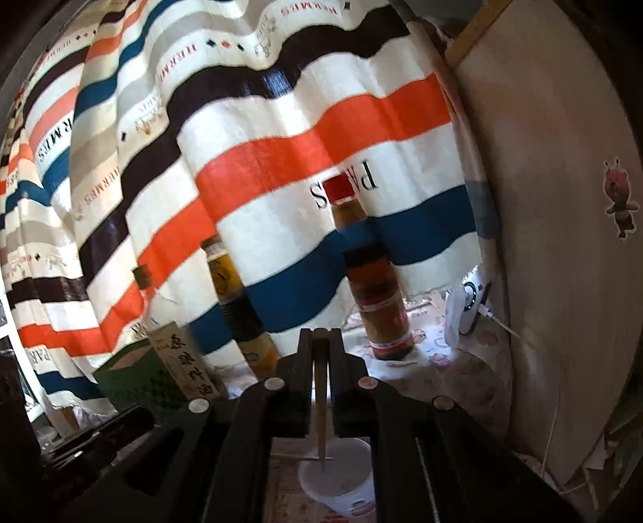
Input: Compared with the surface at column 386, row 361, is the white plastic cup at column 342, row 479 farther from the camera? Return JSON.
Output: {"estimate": false}
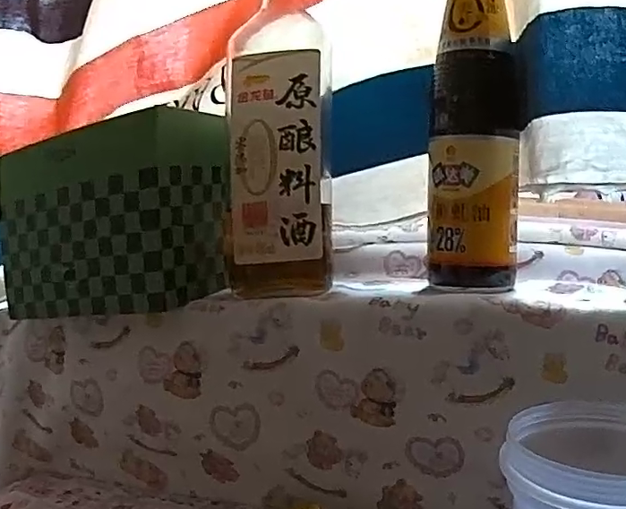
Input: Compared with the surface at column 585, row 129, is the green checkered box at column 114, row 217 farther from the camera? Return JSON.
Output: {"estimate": true}
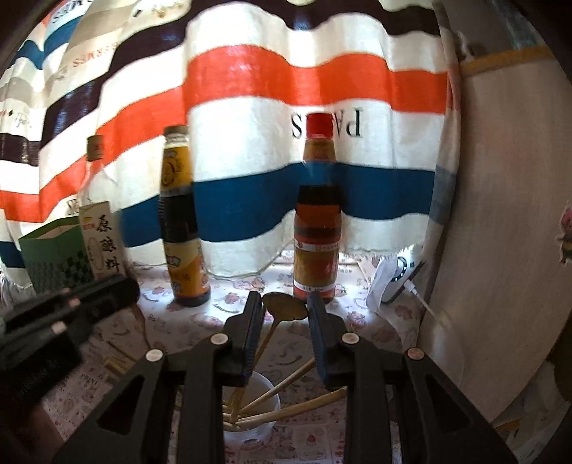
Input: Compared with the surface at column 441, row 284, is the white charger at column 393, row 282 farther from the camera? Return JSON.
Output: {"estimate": true}
